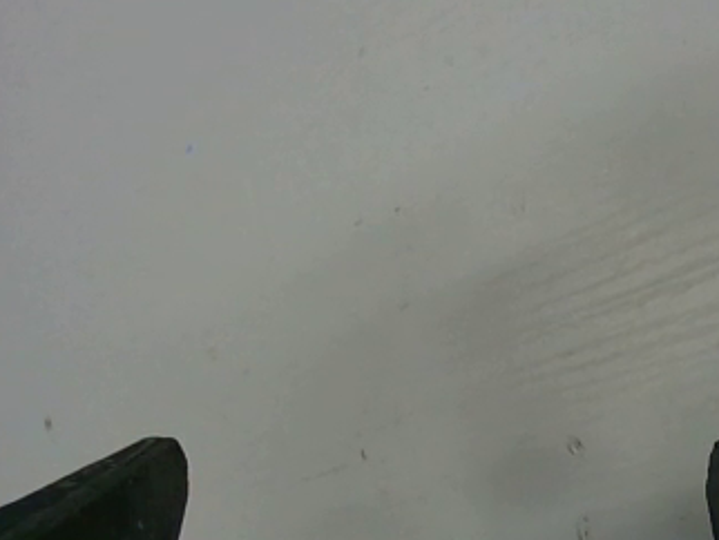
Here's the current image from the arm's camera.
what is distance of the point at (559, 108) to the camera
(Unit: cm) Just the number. 21.1
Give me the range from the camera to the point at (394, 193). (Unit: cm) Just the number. 23.6
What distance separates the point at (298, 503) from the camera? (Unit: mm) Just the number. 244
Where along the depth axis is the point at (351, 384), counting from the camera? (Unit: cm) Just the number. 23.8
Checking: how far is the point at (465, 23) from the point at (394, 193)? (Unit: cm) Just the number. 4.7
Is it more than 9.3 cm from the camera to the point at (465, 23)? Yep
